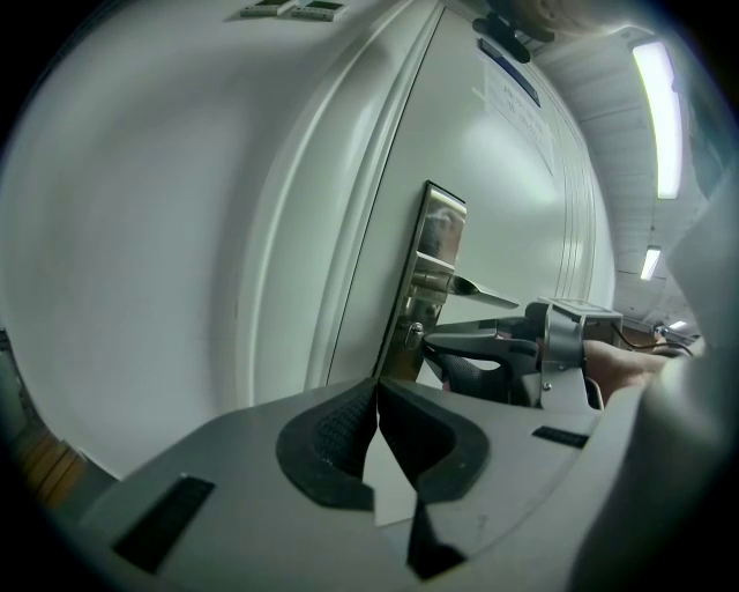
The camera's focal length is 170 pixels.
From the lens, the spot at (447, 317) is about 24.9 cm away.
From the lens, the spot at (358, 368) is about 21.8 cm away.
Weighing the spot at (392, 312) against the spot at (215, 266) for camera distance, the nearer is the spot at (215, 266).
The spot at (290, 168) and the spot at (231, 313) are 15.5 cm apart.
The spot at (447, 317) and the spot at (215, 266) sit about 30.2 cm from each other.
